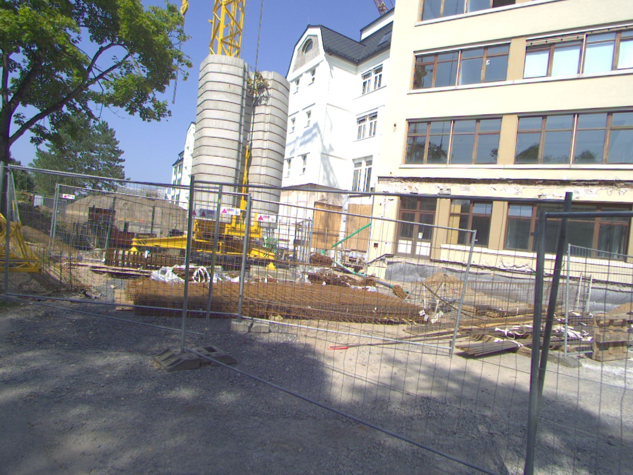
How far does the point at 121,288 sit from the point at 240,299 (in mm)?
3191

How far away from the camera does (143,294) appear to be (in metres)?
6.88

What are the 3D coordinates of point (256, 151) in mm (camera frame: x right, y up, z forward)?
(-2021, 2786, 13308)

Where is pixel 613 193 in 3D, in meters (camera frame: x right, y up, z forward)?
(13.48, 1.93, 17.35)

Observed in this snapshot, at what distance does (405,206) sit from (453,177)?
6.52 m

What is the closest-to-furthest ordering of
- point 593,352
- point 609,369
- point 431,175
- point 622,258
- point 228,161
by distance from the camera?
1. point 609,369
2. point 593,352
3. point 228,161
4. point 622,258
5. point 431,175

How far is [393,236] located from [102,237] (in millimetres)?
14733

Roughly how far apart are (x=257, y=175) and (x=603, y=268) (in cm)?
1595

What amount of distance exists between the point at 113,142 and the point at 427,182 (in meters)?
62.2

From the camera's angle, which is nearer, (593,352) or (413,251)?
(593,352)

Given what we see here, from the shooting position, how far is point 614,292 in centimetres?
1703

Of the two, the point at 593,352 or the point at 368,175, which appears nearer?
the point at 593,352

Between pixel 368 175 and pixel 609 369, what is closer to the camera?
pixel 609 369

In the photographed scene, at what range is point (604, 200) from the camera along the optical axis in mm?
17473

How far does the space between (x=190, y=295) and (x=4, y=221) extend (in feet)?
11.3

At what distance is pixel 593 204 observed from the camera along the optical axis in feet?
58.8

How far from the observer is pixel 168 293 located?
7068 millimetres

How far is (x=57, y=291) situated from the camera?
6974 mm

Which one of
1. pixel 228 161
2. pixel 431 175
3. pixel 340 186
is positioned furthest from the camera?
pixel 340 186

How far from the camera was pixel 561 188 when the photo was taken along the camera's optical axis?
60.5 ft

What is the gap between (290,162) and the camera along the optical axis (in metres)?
39.1

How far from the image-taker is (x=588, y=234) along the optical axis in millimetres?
27576

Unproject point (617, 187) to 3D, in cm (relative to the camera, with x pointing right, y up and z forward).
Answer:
(1372, 220, 1739)
